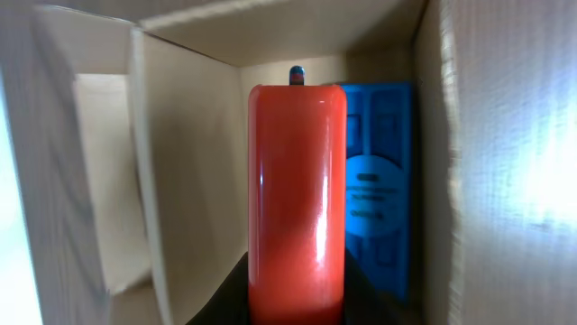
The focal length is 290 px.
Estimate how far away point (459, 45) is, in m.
0.184
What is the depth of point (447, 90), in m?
0.101
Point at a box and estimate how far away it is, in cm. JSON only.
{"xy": [178, 63], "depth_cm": 17.0}
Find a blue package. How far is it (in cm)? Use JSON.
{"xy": [380, 144], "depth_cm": 18.1}
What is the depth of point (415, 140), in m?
0.184
